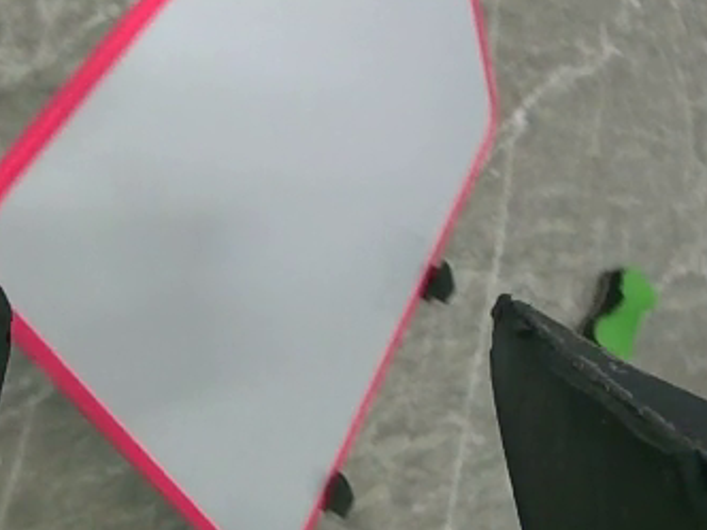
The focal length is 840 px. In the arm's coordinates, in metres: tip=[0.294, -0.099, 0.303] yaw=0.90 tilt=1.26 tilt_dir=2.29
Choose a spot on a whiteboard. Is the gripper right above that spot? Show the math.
Whiteboard: pixel (209, 230)
Going straight down, the gripper lands at: (53, 391)
Gap right in the picture: about 0.055 m
Gap up in the picture: about 0.064 m
Picture right, in the arm's axes = (cos(yaw), sin(yaw)) = (cos(0.90), sin(0.90)) = (0.622, 0.783)
Picture up, in the arm's axes = (-sin(yaw), cos(yaw)) = (-0.783, 0.622)
Move = gap right * picture right + gap up * picture up = 0.055 * (0.622, 0.783) + 0.064 * (-0.783, 0.622) = (-0.016, 0.083) m
Target = tip + move = (0.294, -0.099) + (-0.016, 0.083) = (0.278, -0.016) m
Length of the move = sqrt((-0.016)^2 + 0.083^2) = 0.085 m
Lined up (within 0.02 m)? 0.085 >= 0.02, so no
